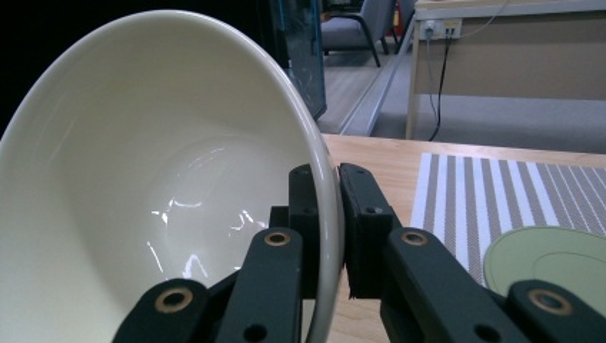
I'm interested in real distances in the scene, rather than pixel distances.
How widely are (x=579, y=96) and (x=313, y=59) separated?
52.00 inches

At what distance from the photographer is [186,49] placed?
0.417 feet

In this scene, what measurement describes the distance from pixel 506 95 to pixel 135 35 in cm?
167.1

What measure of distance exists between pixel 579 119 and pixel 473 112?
0.57 m

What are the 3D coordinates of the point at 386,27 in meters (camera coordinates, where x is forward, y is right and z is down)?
(3.467, 0.945, -1.607)

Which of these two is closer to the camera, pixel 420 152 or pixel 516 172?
pixel 516 172

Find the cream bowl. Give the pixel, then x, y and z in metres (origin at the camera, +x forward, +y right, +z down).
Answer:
[165,186], at (0.178, -0.079, 0.009)

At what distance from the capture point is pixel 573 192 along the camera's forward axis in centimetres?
37.3

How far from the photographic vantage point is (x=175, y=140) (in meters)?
0.18

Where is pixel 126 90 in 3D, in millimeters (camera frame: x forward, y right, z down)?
(158, -90, -41)

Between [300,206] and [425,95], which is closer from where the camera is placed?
[300,206]

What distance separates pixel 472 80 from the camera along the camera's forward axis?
4.717ft

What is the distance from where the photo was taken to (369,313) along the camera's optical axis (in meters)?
0.27

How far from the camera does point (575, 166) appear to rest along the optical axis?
41.5 cm

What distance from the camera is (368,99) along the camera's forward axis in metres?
2.48

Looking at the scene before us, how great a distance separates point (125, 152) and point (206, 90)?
0.06 metres

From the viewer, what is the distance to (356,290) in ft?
0.25

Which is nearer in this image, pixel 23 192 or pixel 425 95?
pixel 23 192
